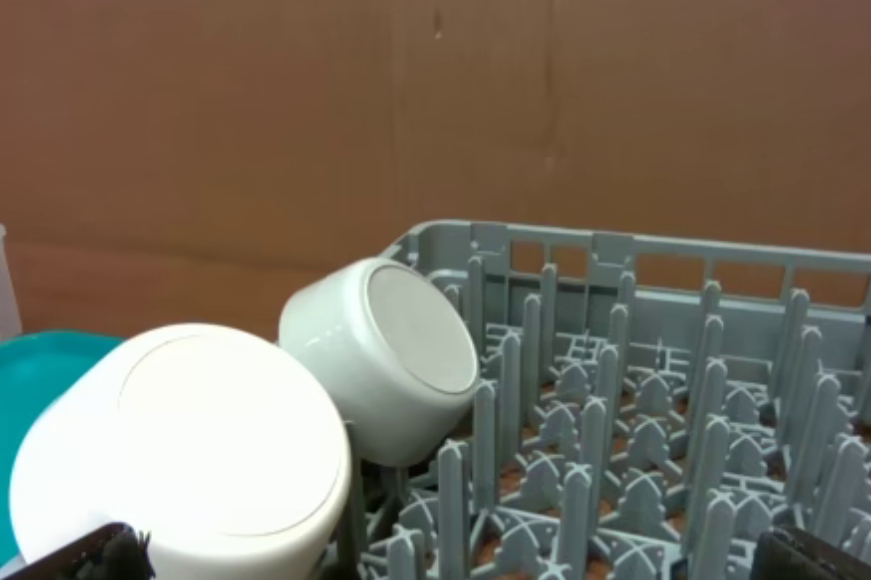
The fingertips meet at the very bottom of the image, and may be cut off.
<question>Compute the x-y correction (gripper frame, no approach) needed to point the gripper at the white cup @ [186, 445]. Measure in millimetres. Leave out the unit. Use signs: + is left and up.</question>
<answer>(+88, -56)</answer>
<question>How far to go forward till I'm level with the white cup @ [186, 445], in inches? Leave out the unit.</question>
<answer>4</answer>
